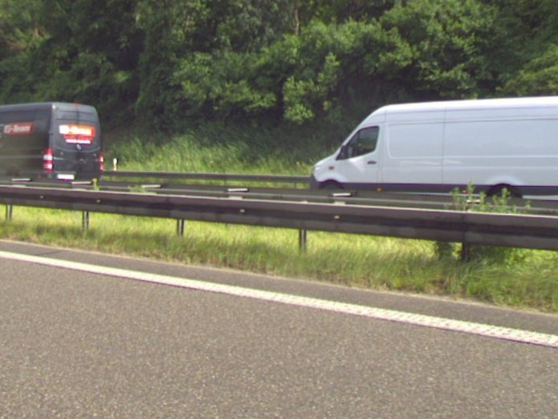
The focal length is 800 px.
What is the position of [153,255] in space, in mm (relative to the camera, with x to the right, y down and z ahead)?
(-1572, 551, 9868)

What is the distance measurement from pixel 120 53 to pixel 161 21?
27.0 feet

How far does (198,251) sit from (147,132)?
31.8 ft

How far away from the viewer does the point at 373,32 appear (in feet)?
129

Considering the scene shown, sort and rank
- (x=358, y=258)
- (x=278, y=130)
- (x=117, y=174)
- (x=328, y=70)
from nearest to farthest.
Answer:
(x=358, y=258)
(x=117, y=174)
(x=328, y=70)
(x=278, y=130)

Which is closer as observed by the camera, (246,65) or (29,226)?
(29,226)

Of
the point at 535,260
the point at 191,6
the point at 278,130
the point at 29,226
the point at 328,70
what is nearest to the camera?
the point at 535,260

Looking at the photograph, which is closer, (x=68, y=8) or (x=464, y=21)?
(x=464, y=21)

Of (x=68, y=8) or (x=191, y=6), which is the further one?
(x=68, y=8)

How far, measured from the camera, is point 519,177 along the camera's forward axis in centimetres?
1698

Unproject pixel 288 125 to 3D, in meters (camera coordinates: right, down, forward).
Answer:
(0.48, -4.48, 43.61)

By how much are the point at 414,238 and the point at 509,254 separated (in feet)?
2.95

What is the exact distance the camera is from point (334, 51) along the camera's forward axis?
132ft

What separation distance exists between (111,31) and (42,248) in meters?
44.4

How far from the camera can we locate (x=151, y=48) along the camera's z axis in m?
47.5

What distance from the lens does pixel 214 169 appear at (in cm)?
4174

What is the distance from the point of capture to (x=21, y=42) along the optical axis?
71416 mm

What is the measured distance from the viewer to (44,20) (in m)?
56.5

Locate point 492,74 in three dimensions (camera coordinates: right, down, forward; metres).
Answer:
(9.81, -6.09, 37.25)

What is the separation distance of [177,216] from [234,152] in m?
32.7

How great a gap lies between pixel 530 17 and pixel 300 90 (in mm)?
11241

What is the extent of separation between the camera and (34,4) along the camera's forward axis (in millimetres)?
60153

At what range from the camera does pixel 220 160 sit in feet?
139
